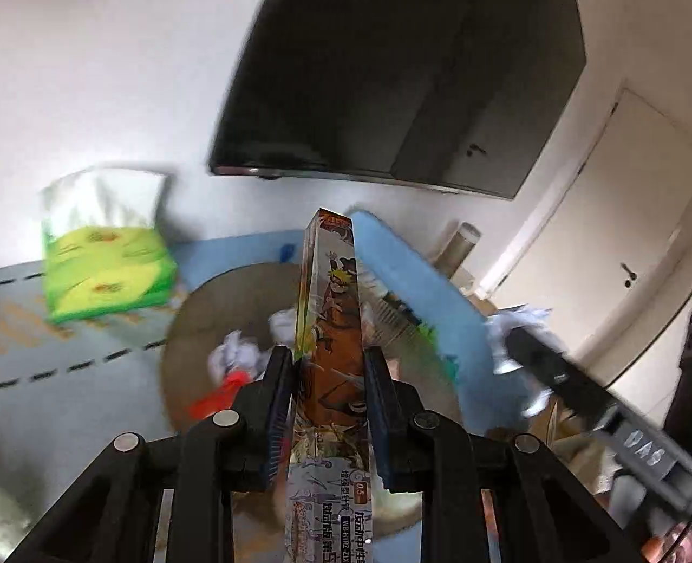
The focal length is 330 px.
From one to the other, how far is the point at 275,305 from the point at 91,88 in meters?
0.271

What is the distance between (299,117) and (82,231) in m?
0.224

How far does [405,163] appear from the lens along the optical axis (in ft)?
1.357

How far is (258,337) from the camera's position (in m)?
0.294

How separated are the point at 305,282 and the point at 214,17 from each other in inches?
10.55

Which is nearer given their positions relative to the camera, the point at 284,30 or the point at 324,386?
the point at 324,386

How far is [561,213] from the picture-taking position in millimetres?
1891

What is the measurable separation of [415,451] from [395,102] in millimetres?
336

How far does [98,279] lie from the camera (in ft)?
0.763

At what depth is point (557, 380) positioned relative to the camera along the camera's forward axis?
0.134 metres

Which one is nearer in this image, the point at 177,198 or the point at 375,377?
the point at 375,377

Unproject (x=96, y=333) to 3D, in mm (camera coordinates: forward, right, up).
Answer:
(245, -230, -51)

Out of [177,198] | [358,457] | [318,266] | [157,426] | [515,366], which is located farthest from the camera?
[177,198]

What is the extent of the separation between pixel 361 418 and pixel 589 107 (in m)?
1.792

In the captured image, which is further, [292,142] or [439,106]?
[439,106]

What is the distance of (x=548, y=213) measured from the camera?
1.888 m

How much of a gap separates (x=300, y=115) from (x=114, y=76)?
0.573 ft

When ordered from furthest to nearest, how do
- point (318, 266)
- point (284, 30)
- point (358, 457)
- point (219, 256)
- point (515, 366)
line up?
point (219, 256) > point (284, 30) > point (515, 366) > point (318, 266) > point (358, 457)

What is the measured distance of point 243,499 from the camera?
0.564ft

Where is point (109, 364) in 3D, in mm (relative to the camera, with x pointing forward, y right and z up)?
(233, -206, -75)

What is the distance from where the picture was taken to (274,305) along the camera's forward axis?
31.4cm

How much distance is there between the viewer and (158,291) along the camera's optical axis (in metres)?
0.288

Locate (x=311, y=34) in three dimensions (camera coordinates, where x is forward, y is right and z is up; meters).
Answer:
(0.203, -0.024, 0.187)
